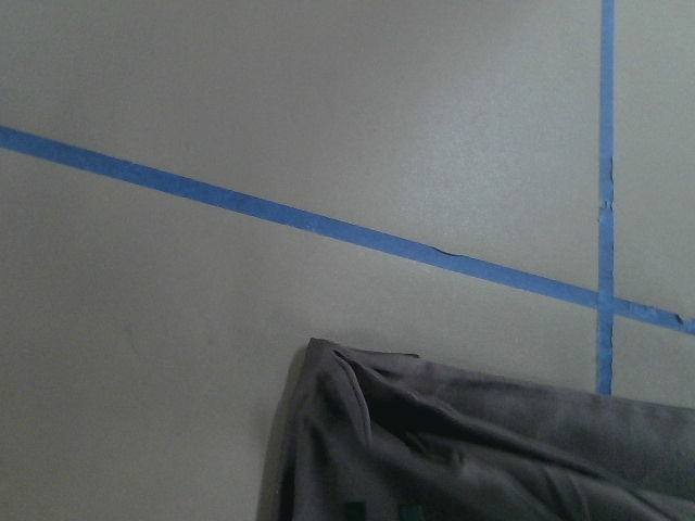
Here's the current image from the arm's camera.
<question>What's the camera-distance offset of point x=640, y=249 beyond point x=115, y=101?</question>
<answer>Close to 0.050 m.</answer>
<question>how far is it point x=431, y=258 to point x=159, y=129</question>
<answer>Roughly 0.149 m in a straight line.</answer>
<question>depth from camera for point x=159, y=129</question>
<answer>The depth is 0.245 m.</answer>
<question>How far back from the lens is point x=211, y=244?</question>
<answer>Around 0.235 m.</answer>
